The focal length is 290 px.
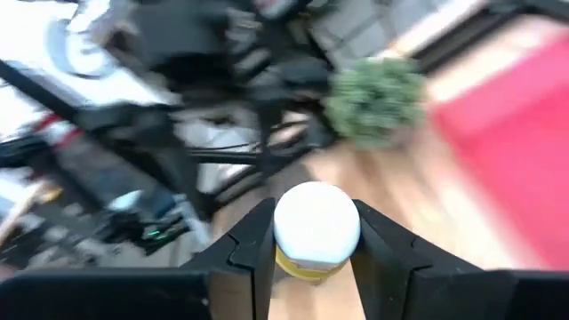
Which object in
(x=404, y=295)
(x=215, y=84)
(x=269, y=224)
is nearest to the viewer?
(x=404, y=295)

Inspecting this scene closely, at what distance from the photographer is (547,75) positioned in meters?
0.366

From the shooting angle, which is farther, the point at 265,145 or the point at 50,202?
the point at 50,202

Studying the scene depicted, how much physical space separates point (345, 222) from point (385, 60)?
15.74 inches

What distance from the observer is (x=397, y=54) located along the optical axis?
0.631 m

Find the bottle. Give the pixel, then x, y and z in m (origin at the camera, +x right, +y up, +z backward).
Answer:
[316, 233], at (0.009, -0.021, -0.085)

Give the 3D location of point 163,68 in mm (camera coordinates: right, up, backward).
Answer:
(-76, 58, -179)

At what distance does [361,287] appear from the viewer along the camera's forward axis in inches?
3.46

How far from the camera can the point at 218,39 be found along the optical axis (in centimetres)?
17.7

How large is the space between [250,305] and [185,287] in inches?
1.14

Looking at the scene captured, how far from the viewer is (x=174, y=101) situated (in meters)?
0.223

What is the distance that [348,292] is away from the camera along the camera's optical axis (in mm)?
390

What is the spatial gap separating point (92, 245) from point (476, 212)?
3.909 metres

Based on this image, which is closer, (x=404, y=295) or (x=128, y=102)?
(x=404, y=295)

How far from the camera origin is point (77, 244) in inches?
121.91

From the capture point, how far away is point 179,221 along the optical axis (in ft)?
2.649

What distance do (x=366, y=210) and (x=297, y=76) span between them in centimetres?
15.0

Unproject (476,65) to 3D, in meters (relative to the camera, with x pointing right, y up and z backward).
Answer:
(0.320, 0.161, -0.480)
